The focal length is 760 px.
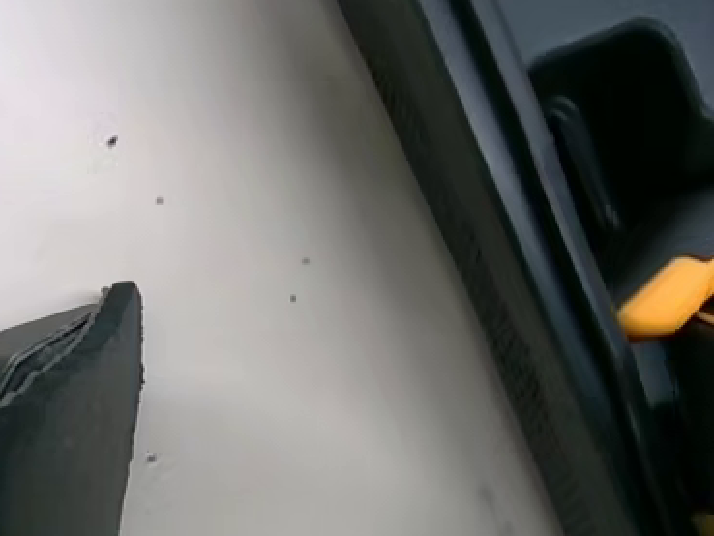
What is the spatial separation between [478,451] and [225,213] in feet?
0.163

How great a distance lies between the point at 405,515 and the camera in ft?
0.352

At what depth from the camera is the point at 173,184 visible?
0.102 m

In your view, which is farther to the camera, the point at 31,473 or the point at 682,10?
the point at 682,10

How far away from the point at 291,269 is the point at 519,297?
0.034 m

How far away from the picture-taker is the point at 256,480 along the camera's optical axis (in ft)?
0.333

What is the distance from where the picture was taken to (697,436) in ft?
0.291

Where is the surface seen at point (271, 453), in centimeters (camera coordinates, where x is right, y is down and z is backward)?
(-1.2, 2.5, -10.3)

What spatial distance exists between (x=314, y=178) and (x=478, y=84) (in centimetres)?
3.3

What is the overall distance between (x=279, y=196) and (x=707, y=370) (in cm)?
5.8

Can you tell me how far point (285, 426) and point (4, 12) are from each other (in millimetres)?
64

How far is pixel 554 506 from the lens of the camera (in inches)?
4.29

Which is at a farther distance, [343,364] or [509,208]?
[343,364]

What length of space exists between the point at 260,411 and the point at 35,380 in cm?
3.8

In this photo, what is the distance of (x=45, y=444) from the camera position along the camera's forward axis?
0.066 m

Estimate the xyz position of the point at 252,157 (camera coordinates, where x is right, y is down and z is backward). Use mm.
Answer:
(-14, -15, -105)

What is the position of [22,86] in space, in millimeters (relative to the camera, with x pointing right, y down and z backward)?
(-42, -23, -97)

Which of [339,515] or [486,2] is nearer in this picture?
[486,2]

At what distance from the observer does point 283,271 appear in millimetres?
105

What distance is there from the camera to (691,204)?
95 mm

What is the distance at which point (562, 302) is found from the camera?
0.082 meters
